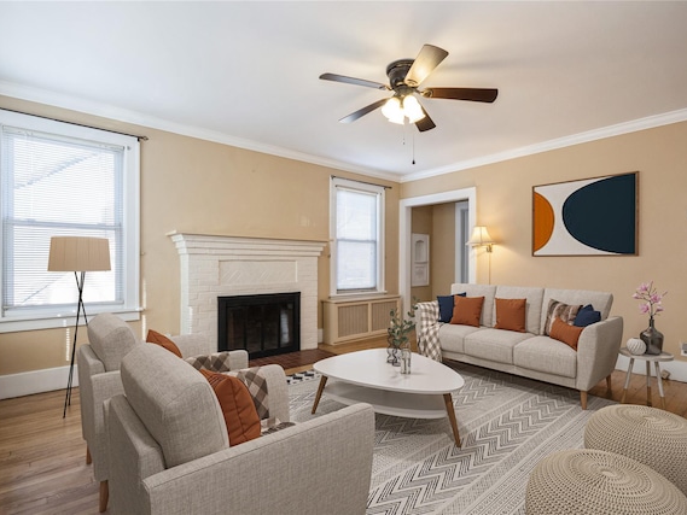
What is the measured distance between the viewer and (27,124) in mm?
3336

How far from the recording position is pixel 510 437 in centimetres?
248

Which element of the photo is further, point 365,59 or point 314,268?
point 314,268

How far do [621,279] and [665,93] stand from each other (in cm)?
188

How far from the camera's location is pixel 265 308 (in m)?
4.72

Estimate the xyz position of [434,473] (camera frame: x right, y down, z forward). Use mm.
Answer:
(515, 1225, 2079)

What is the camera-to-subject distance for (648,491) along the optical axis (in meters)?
1.35

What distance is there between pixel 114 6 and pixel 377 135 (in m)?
2.74

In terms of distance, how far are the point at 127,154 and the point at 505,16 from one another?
11.8ft

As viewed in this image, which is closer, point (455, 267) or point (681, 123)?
point (681, 123)

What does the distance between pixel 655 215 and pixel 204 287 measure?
4.86 metres

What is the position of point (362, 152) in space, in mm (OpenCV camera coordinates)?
(268, -1428, 5017)

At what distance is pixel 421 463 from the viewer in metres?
2.18

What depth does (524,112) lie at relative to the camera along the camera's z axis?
3.59 meters

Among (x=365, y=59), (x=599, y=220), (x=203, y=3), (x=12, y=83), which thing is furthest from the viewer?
(x=599, y=220)

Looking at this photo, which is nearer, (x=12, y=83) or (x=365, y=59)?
(x=365, y=59)

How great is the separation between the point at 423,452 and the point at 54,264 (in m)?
2.90

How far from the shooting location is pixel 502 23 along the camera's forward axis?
2.25m

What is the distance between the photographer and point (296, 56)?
2.69 metres

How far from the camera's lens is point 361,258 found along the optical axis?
19.5ft

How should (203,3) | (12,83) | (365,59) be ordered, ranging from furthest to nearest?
(12,83) > (365,59) > (203,3)

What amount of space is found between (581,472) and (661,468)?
576 mm

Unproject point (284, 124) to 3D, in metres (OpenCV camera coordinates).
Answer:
(-0.64, -1.45, 4.06)
